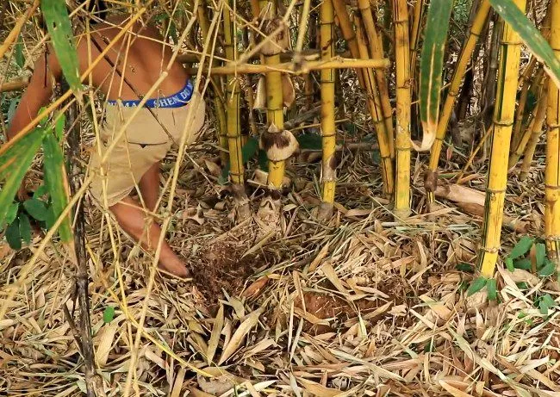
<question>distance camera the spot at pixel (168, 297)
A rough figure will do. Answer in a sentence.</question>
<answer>I'd say 11 ft.</answer>
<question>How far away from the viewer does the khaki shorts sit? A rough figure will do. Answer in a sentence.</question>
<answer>I'd say 11 ft.</answer>
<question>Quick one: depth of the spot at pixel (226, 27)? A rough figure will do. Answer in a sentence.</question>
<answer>The depth is 11 ft.</answer>
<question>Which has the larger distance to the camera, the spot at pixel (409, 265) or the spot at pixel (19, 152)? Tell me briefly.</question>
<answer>The spot at pixel (409, 265), I'd say.</answer>
